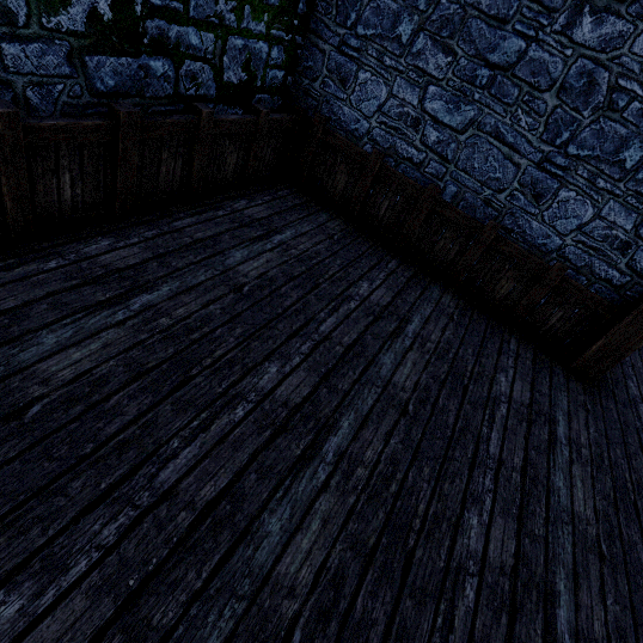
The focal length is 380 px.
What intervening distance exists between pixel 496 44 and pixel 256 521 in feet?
17.4

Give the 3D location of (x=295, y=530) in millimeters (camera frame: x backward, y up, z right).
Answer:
(-2443, -1324, -158)

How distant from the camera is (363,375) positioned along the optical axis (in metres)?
3.64

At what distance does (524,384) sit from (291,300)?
2993mm

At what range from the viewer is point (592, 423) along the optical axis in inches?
176

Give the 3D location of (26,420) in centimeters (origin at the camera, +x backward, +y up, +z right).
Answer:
(-235, -58, -173)

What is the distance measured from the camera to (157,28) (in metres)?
3.50

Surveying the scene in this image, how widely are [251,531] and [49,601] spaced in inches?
38.3

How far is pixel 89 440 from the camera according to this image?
2390 mm

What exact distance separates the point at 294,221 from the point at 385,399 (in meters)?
2.94

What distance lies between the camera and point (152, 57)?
3637 millimetres

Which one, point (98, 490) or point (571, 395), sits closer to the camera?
point (98, 490)

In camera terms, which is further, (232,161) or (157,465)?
(232,161)

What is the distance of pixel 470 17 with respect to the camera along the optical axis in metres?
4.23

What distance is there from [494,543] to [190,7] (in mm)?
5334

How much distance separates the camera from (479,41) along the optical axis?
168 inches

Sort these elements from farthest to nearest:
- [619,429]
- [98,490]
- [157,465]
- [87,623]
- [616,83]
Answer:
1. [619,429]
2. [616,83]
3. [157,465]
4. [98,490]
5. [87,623]

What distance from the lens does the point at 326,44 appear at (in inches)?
201

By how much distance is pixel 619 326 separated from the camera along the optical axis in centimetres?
458

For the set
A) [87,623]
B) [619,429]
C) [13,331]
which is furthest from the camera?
[619,429]

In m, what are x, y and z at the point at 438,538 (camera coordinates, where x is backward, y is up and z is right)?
(-2.72, -1.56, 0.84)

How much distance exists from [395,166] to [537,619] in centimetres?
508

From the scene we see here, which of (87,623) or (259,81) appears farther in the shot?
(259,81)
